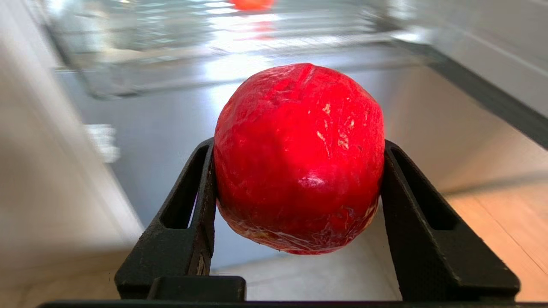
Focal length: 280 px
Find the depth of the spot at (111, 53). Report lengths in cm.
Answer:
41.8 centimeters, roughly.
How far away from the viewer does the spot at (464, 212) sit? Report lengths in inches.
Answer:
42.4 inches.
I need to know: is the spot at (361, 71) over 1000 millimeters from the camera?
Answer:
no
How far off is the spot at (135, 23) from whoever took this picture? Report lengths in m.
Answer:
Approximately 0.406 meters.
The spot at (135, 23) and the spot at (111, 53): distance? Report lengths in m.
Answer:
It comes to 0.060 meters.
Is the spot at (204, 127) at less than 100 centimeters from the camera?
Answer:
yes
